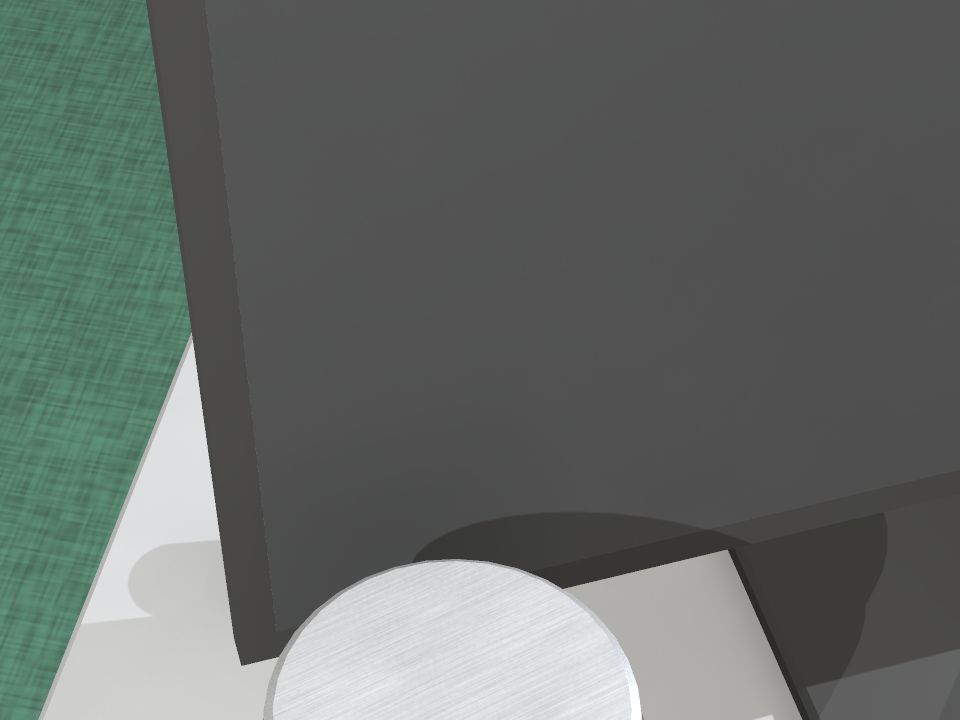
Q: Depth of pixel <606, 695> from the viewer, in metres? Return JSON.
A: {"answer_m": 0.474}
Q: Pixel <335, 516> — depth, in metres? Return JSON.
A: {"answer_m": 0.525}
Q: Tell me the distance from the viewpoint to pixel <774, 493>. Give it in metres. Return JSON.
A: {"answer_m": 0.567}
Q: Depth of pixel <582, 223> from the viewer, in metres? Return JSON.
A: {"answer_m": 0.477}
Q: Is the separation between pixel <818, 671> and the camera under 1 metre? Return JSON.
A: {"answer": true}
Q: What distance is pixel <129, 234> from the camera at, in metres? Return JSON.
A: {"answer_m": 2.062}
